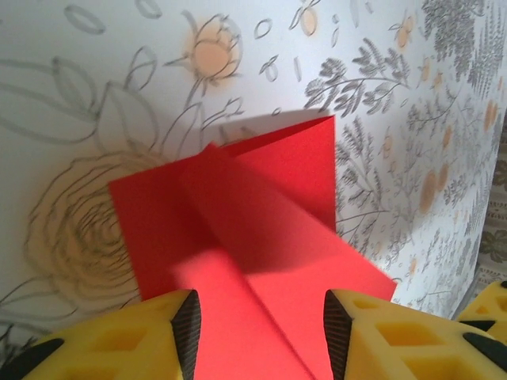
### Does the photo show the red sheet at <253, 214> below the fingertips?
no

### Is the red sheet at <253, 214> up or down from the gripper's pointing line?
up

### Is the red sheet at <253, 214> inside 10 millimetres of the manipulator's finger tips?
no

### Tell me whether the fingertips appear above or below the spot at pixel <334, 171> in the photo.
below

